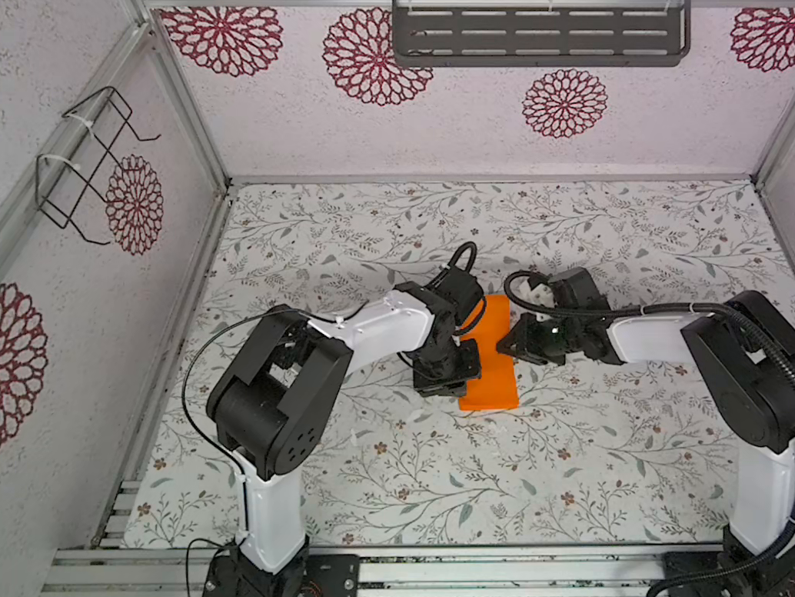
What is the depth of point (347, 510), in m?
0.817
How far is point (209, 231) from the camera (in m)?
1.211
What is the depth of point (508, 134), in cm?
120.9
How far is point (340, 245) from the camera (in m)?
1.132
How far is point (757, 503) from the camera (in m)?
0.610
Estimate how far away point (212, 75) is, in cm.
107.9
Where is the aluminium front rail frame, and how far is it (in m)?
(84, 584), 0.767 m
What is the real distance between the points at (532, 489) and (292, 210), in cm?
71.9
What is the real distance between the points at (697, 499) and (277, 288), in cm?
77.9
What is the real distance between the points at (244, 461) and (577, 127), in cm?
90.7
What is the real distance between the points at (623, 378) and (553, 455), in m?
0.178
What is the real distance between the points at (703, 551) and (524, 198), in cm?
70.0
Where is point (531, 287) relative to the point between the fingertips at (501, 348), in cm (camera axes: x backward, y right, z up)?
2.9, 4.8, 10.8
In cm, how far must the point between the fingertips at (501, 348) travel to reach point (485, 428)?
14.2
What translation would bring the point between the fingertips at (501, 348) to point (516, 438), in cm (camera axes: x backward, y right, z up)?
9.8, 1.7, -11.8
